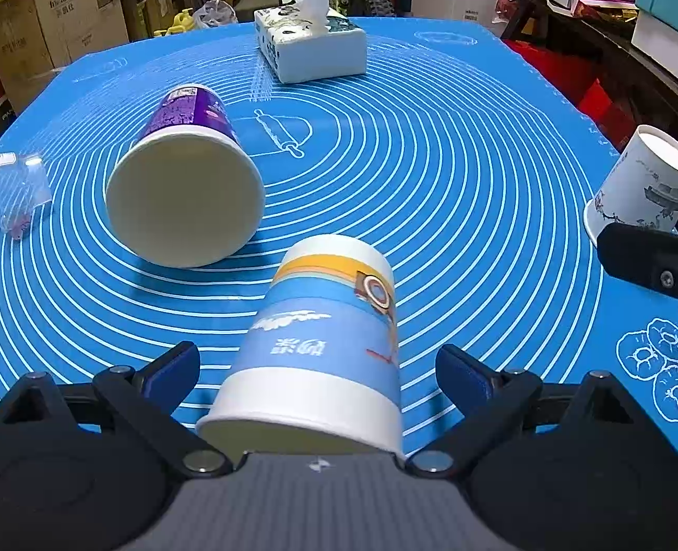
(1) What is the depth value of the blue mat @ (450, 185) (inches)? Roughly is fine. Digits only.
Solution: 10
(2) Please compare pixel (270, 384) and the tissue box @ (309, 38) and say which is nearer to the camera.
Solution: pixel (270, 384)
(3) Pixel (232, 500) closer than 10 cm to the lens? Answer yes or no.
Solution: yes
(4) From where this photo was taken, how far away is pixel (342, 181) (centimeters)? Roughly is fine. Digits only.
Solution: 25
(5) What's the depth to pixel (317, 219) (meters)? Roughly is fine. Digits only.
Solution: 0.23
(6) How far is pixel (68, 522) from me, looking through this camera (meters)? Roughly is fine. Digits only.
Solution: 0.04
